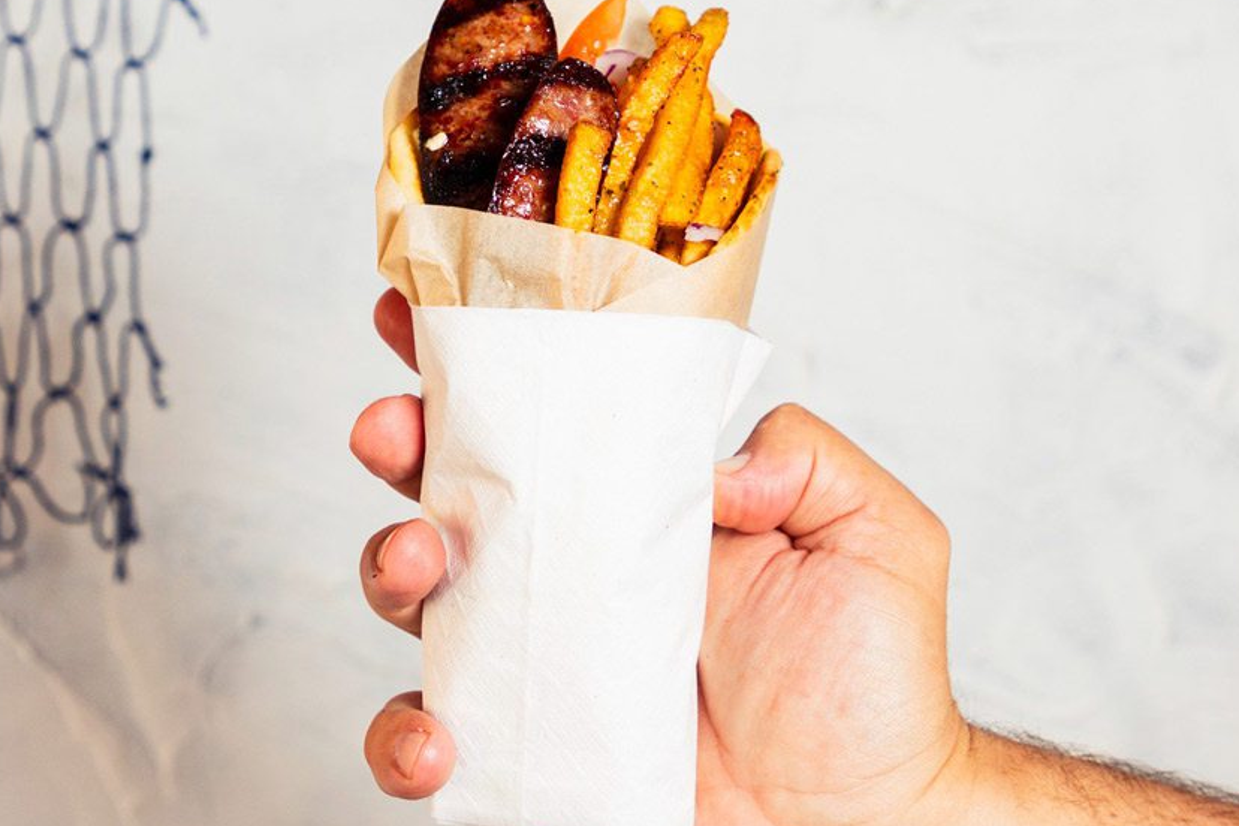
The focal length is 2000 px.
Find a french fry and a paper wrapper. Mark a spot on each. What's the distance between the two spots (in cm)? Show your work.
French fry: pixel (671, 138), depth ≈ 45.9 cm
Paper wrapper: pixel (566, 491), depth ≈ 45.4 cm
Offset across the image ≈ 8.4 cm
Depth offset = 45.9 − 45.4 = 0.5 cm
Total distance = √(offset across the image² + depth offset²) = √(8.4² + 0.5²) = 8.4 cm
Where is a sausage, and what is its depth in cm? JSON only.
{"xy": [481, 83], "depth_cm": 47.2}
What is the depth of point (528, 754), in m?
0.469
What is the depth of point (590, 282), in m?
0.451
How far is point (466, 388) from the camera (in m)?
0.458
